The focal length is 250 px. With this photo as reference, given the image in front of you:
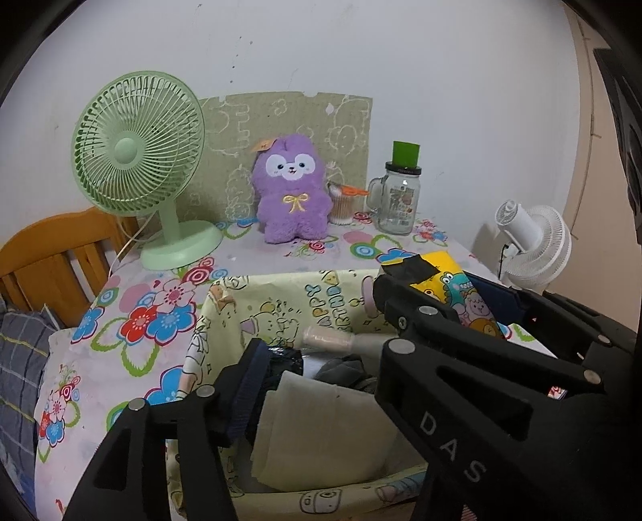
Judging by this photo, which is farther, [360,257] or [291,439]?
[360,257]

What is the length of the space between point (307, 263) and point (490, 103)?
711mm

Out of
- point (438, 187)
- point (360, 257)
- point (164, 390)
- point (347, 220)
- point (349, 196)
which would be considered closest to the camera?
point (164, 390)

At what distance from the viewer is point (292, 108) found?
1.361 feet

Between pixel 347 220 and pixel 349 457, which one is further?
pixel 347 220

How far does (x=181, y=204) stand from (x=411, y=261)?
1.723 ft

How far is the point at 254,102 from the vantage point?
389 millimetres

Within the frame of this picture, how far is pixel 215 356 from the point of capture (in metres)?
0.141

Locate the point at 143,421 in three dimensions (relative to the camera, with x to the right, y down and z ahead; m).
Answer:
(-0.061, 0.048, 0.057)

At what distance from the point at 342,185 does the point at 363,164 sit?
0.102 m

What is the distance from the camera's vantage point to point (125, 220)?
40.9cm

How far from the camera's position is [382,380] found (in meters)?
0.063

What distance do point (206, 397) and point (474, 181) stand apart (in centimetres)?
79.3

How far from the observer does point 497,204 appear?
2.171 ft

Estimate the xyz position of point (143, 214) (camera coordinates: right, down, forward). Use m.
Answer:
(-0.269, -0.099, 0.287)

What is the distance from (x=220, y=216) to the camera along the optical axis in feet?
1.689

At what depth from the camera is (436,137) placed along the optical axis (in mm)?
504
